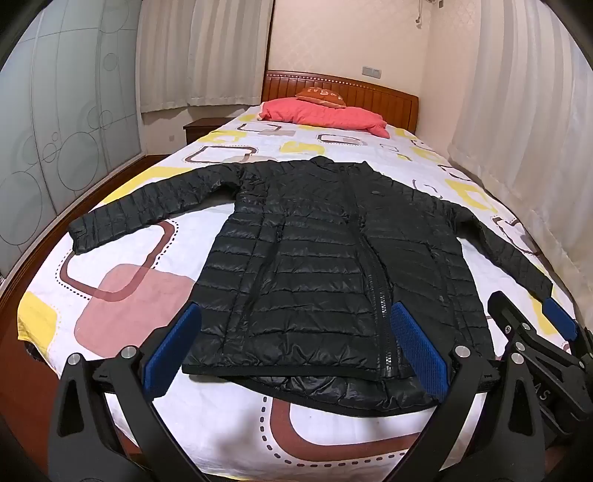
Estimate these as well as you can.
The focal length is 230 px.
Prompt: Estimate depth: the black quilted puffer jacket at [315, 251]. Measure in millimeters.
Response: 363 millimeters

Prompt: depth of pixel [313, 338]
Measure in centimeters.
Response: 22.7 centimeters

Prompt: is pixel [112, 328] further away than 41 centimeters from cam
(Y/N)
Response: N

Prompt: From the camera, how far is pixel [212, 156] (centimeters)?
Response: 74.3 centimeters

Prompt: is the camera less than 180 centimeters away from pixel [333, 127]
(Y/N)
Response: Y

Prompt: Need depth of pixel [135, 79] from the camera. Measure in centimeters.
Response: 150.3 centimeters

